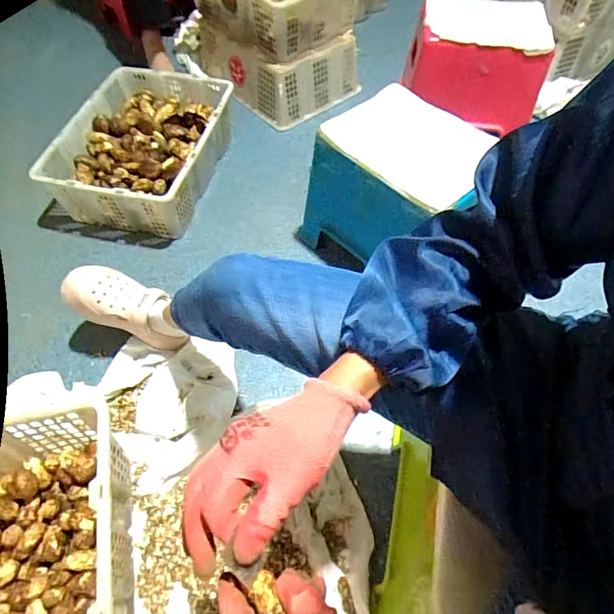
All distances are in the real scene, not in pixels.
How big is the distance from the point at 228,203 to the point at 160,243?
20.8cm

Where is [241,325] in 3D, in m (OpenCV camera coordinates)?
(-0.073, 0.021, 0.485)

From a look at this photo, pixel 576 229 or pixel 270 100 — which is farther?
pixel 270 100

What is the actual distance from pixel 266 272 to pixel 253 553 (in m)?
0.27

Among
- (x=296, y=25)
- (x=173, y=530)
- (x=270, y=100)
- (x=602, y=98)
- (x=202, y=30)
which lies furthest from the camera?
(x=202, y=30)

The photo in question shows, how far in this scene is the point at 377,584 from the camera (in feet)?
2.22

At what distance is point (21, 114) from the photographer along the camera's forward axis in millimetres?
1393

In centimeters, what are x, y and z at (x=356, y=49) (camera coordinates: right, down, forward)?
(16.1, -83.6, 140.9)

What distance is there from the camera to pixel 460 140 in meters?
1.13

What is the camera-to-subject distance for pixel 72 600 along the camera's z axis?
507 millimetres

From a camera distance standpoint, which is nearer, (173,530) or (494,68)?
(173,530)

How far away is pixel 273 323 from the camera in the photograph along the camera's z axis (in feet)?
1.52

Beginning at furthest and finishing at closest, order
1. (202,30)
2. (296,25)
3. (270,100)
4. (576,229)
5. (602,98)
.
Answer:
(202,30) > (270,100) > (296,25) > (576,229) > (602,98)

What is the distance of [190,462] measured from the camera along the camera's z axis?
29.44 inches

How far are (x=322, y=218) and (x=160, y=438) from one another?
563mm

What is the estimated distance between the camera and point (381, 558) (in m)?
0.72

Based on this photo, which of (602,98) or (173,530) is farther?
(173,530)

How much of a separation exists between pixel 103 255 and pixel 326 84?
829 millimetres

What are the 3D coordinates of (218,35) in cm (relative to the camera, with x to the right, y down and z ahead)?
(-27.0, -82.8, 132.2)

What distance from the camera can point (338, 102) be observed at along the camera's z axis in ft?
4.35

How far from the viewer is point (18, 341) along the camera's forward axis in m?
0.91

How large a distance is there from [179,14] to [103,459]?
164.0cm

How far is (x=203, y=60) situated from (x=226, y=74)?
27.0 cm
